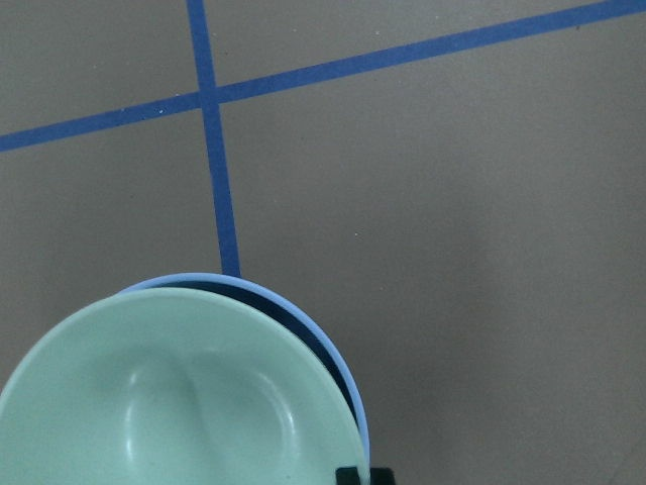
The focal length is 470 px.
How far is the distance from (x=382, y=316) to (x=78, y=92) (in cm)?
21.8

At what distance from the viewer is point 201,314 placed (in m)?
0.19

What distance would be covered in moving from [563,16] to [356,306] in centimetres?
18.5

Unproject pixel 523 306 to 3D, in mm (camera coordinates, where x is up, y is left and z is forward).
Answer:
(-32, -98, 228)

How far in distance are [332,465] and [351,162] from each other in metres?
0.15

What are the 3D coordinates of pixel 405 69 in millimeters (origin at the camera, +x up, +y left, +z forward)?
(92, -44, 249)

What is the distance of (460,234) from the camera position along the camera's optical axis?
236mm

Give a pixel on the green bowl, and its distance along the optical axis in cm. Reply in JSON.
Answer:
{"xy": [172, 404], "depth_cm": 20.3}

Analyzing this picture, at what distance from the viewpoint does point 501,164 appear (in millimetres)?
237

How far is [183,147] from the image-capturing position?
261 mm

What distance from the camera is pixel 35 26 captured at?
0.28 meters

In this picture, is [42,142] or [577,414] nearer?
[577,414]

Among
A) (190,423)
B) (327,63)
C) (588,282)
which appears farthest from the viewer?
(327,63)

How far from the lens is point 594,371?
0.725 feet

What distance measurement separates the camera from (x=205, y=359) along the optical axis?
19.9cm

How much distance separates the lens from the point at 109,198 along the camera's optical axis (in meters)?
0.26

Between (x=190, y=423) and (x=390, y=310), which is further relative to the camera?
(x=390, y=310)

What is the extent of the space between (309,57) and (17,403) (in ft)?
0.69
